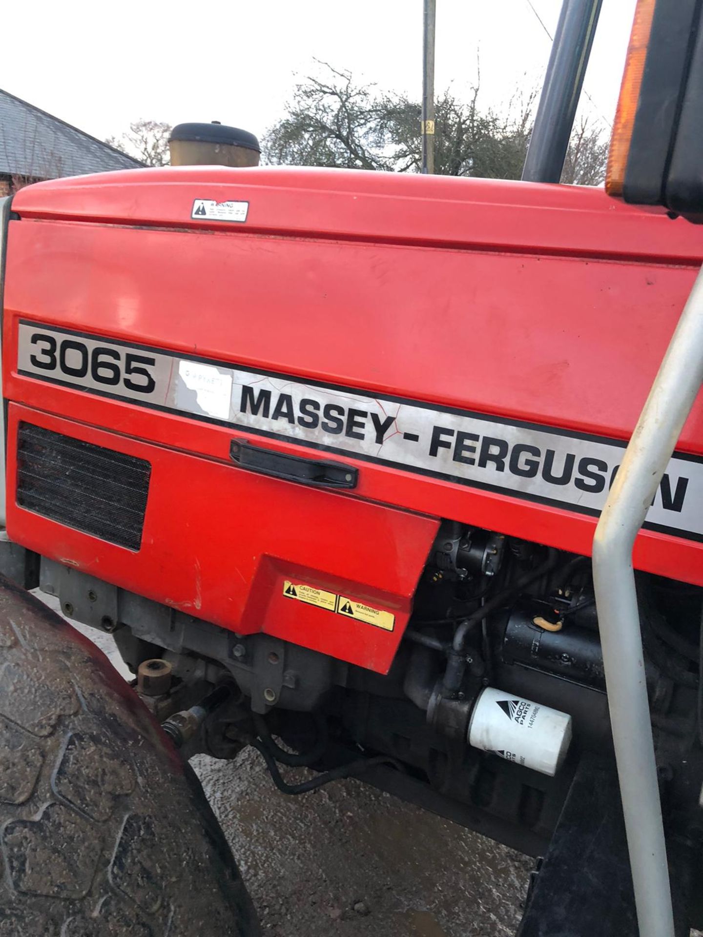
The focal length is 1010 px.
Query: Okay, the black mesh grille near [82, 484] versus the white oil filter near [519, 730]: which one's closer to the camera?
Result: The white oil filter
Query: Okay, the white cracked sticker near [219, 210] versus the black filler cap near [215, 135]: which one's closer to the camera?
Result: The white cracked sticker
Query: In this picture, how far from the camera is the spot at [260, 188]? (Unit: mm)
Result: Approximately 1733 millimetres
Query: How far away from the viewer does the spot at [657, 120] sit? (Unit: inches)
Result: Approximately 45.8 inches
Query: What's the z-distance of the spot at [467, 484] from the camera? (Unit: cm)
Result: Approximately 160.1 centimetres
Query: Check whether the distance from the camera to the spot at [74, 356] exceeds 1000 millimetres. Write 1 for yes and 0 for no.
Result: 1
